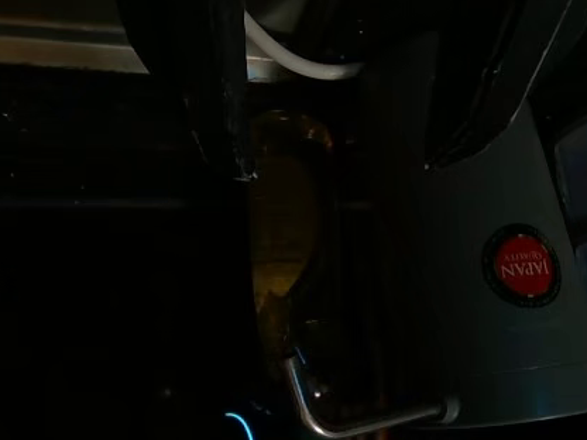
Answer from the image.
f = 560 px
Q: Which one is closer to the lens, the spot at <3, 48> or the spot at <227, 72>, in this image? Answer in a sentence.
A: The spot at <227, 72> is in front.
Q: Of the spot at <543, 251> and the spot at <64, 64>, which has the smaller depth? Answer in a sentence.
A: The closer one is the spot at <543, 251>.
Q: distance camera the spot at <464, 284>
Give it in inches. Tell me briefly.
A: 12.1 inches from the camera.
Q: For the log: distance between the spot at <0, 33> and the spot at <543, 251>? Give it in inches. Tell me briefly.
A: 14.7 inches or so.
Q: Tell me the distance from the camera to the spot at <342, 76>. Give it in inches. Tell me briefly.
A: Roughly 15.4 inches from the viewpoint.
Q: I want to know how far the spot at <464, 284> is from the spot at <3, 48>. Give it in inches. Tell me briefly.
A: 13.3 inches or so.
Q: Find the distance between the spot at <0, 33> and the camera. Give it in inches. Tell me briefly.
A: 14.7 inches.
